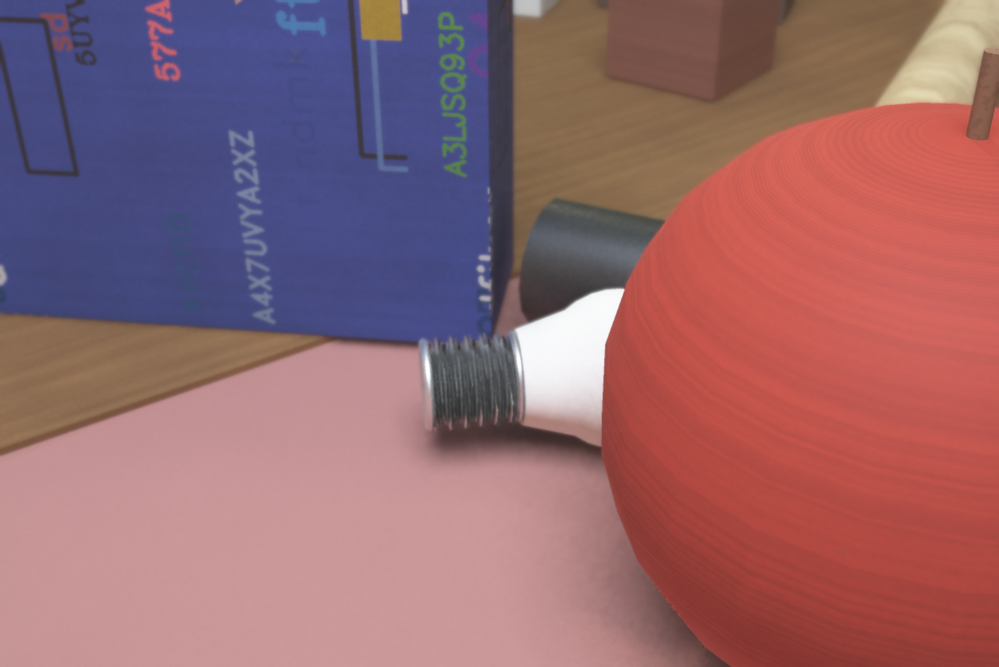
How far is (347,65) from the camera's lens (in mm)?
215

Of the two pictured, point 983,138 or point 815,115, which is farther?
point 815,115

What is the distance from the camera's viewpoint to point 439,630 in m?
0.178

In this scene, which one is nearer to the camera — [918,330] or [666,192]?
[918,330]

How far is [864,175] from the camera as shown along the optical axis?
0.134m

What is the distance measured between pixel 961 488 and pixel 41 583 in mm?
139

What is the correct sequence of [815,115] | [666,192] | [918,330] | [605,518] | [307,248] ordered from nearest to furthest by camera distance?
[918,330], [605,518], [307,248], [666,192], [815,115]

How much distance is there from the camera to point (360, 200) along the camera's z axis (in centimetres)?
22.8

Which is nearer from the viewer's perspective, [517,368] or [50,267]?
[517,368]

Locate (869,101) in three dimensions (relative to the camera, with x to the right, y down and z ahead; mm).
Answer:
(113, -71, 362)

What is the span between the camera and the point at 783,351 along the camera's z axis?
12.6cm

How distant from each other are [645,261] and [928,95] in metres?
0.172

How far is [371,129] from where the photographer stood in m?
0.220

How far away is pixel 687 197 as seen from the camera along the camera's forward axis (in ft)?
0.515

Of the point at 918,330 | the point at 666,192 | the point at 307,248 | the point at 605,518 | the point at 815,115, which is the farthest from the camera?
the point at 815,115

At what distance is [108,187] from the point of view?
0.770 ft

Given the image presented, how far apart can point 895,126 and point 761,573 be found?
0.184 feet

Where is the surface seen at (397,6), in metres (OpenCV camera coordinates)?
(-0.018, -0.057, 0.208)

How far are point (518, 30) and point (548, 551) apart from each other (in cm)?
27.4

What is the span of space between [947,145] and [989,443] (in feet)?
0.123

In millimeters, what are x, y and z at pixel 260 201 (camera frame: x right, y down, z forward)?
(-47, -26, 232)

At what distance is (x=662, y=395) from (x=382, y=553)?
72 millimetres

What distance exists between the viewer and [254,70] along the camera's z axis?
0.218 metres
